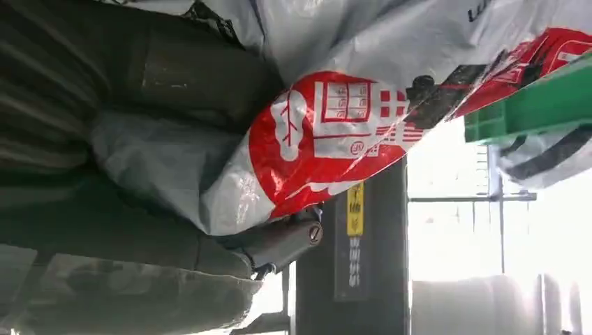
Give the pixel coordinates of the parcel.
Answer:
[328, 139]

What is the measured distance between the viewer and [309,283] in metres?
0.340

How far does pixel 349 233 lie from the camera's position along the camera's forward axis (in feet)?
1.113

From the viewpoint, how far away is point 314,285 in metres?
0.340
